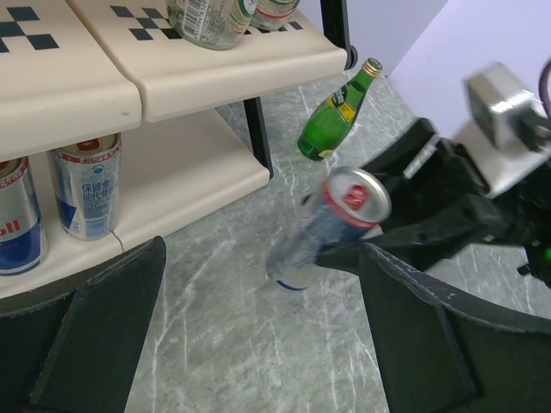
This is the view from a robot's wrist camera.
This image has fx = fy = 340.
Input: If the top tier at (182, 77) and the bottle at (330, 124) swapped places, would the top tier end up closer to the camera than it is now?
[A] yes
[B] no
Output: [B] no
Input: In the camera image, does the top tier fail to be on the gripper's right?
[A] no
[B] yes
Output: [B] yes
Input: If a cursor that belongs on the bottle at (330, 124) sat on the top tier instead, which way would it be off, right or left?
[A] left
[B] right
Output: [A] left
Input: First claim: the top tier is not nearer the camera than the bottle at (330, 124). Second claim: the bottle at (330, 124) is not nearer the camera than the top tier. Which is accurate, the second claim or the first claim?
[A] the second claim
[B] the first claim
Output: [A] the second claim
